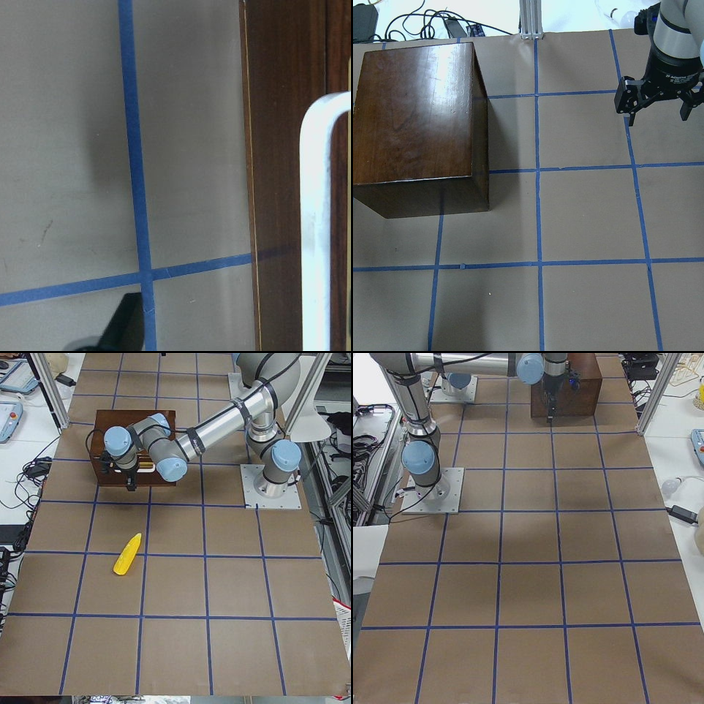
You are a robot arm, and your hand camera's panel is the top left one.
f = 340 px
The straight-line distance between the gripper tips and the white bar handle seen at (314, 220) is 52 mm.
